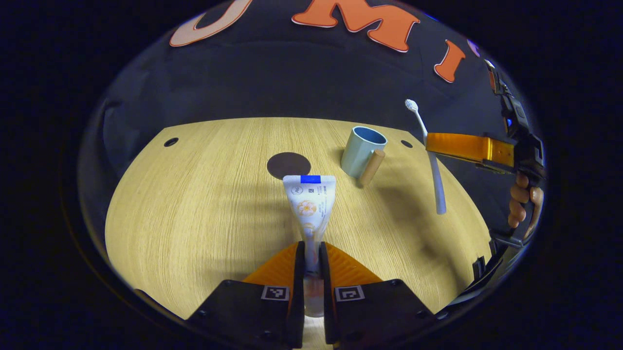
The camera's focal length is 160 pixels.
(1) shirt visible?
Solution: No.
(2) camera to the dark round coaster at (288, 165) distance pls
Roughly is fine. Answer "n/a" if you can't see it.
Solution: 32 cm.
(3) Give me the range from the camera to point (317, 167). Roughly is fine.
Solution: 33 cm.
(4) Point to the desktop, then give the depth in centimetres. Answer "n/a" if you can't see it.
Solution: (194, 218), 20 cm
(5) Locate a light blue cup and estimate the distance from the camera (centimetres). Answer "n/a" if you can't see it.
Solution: (362, 150), 28 cm
